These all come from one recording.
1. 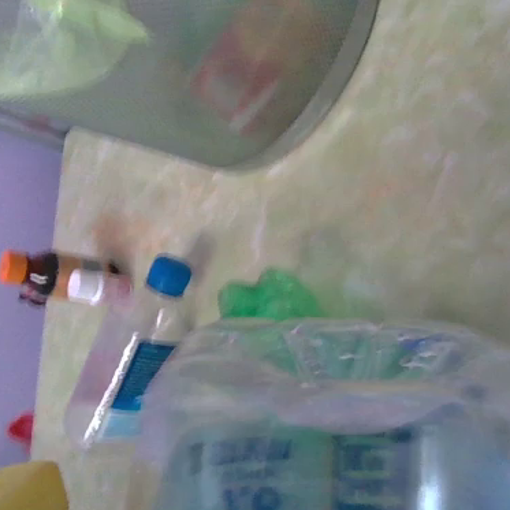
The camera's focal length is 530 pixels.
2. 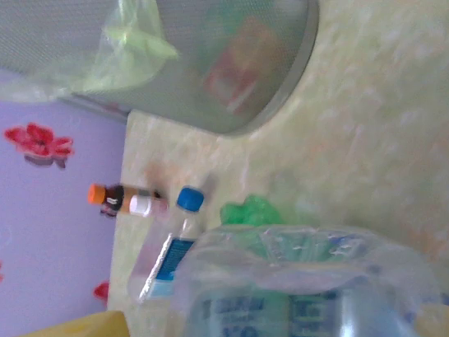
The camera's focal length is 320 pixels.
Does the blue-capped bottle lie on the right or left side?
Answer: Left
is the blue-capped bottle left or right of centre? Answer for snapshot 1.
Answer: Left
